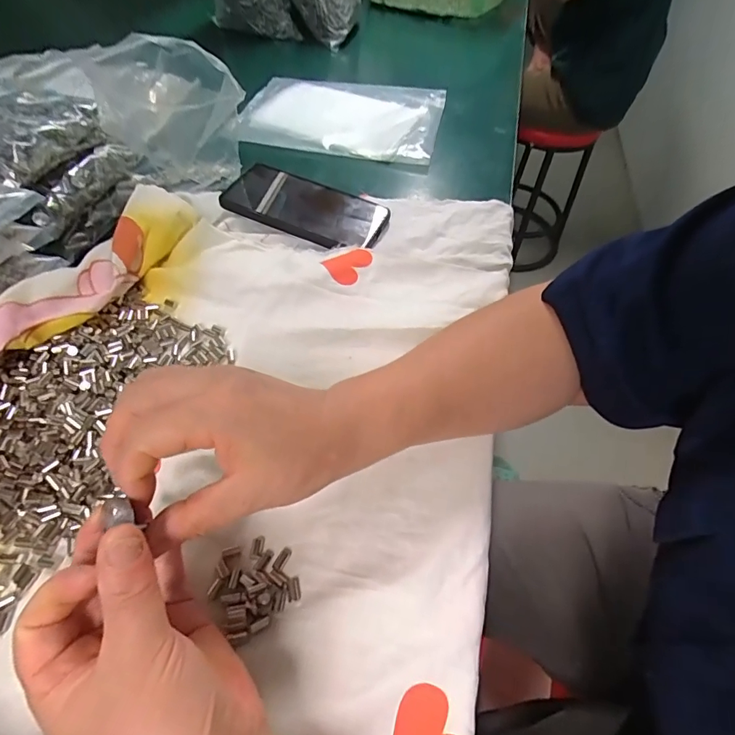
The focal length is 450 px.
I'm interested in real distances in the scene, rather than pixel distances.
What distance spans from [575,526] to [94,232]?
525 mm

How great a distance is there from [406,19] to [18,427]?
89.2cm

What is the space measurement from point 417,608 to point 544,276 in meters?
1.551

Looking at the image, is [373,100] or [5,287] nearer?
[5,287]

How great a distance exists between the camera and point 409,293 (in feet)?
1.310

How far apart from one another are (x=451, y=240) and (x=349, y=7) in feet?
1.775

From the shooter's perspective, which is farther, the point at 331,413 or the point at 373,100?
the point at 373,100

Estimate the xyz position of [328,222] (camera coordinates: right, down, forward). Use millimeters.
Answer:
(-38, -142, 440)

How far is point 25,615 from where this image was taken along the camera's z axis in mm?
183

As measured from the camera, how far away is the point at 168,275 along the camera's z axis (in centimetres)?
40.1

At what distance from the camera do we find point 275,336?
36.4 centimetres

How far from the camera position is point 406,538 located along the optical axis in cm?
27.4

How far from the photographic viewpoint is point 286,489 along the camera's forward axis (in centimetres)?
21.3

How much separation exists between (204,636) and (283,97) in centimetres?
62.3

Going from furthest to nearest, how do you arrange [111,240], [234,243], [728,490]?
[234,243], [111,240], [728,490]

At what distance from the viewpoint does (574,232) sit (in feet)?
5.133

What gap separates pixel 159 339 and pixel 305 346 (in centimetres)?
11.6

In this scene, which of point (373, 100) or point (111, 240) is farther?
point (373, 100)

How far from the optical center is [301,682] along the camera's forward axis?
0.741ft

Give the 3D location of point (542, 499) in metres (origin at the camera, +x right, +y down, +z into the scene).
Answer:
(0.173, 0.130, 0.443)

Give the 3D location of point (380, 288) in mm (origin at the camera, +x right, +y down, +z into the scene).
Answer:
(11, -70, 401)

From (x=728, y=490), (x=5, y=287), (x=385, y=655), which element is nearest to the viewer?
(x=728, y=490)

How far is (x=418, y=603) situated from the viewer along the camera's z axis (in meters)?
0.248
